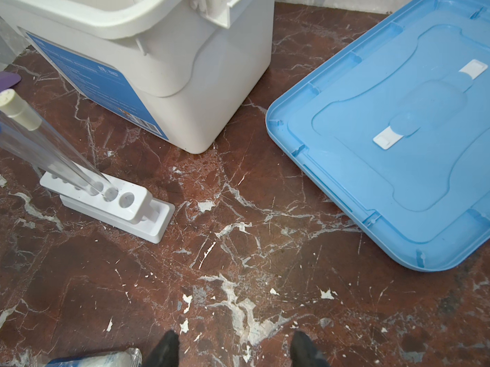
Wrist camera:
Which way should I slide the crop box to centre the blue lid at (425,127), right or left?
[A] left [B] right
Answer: B
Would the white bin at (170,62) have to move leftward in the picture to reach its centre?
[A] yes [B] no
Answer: B
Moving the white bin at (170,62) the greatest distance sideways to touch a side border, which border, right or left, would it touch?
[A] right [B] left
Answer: A
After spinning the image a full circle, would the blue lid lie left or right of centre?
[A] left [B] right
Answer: B
